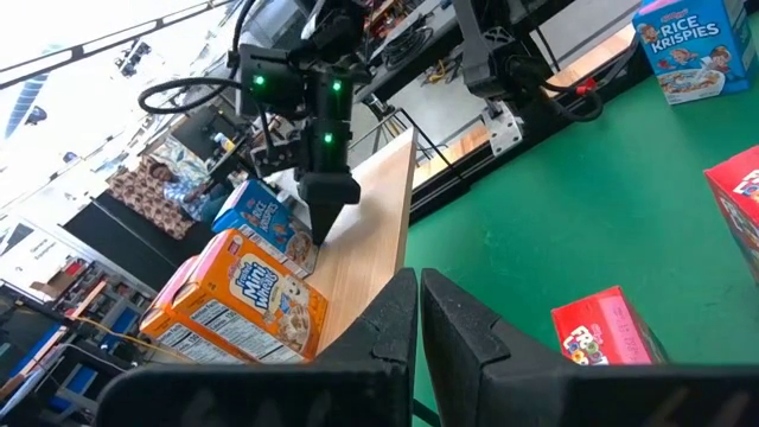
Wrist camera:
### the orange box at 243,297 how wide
8.1 centimeters.

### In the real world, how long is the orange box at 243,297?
12.4 centimeters.

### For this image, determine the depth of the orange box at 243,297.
31.2 centimeters.

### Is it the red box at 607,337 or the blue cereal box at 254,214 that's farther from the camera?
The blue cereal box.

